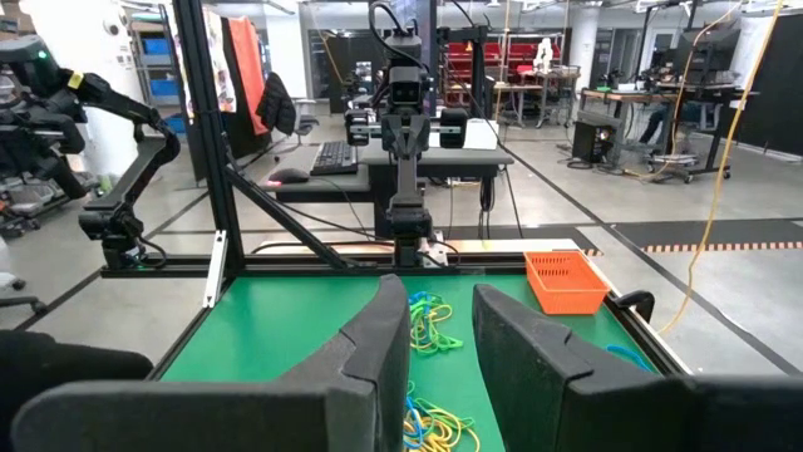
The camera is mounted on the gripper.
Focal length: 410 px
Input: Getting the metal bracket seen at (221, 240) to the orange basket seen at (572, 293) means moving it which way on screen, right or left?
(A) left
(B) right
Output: (B) right
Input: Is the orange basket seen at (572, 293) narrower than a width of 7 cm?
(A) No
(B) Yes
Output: (A) No
